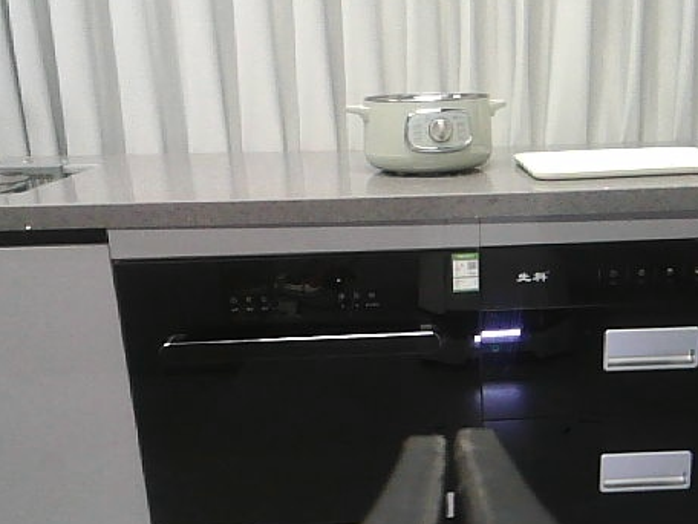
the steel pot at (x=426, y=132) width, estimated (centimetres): 14
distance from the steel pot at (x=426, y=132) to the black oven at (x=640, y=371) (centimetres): 55
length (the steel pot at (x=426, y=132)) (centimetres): 23
